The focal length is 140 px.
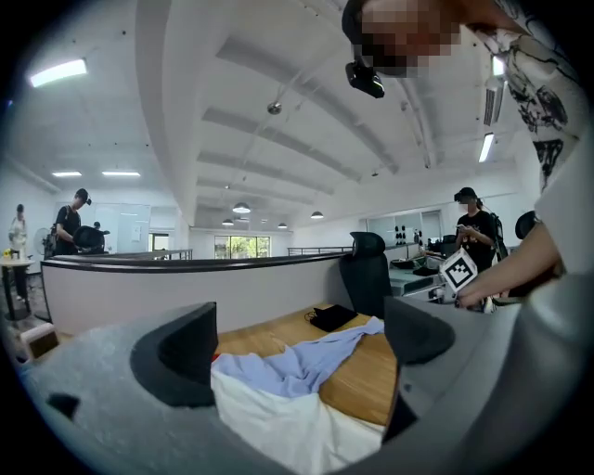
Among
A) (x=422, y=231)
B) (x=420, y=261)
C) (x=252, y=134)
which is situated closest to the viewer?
(x=420, y=261)

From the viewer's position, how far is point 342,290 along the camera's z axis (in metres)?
0.862

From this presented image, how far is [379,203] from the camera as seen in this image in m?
5.058

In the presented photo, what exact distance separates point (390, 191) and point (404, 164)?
112.4 centimetres

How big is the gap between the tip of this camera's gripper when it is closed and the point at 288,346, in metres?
0.360

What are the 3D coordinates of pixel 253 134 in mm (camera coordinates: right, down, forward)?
(-1094, -2268, 2684)

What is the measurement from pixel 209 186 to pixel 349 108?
4971mm

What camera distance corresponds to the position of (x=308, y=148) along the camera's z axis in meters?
3.610

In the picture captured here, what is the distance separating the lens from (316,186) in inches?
227.07

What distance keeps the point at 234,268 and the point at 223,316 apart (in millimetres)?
183

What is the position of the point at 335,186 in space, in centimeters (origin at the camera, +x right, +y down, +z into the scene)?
(149.2, -222.3, 604.9)

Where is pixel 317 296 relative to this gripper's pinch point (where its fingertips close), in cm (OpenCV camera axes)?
(7.6, 27.7, 61.0)

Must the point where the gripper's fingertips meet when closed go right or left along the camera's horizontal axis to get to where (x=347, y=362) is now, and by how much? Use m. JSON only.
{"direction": "right", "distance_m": 0.111}

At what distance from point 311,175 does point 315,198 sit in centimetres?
169.1

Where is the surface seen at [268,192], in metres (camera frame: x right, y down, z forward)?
(-1.383, -1.764, 5.558)

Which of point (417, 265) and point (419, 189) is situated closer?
point (417, 265)

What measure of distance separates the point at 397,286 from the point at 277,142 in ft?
12.036

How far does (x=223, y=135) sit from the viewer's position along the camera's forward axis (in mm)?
2685

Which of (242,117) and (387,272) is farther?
(242,117)

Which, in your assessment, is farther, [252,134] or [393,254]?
[252,134]

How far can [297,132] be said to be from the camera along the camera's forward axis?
2.956m

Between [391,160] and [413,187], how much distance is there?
52.55 inches

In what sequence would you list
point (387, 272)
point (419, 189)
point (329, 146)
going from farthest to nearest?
point (419, 189) → point (329, 146) → point (387, 272)

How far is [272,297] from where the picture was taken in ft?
1.820

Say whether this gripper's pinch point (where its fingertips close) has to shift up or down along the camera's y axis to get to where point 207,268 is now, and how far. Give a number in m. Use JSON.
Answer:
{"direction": "down", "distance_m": 0.059}

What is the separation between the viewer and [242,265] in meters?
0.494

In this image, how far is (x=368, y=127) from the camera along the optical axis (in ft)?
8.554
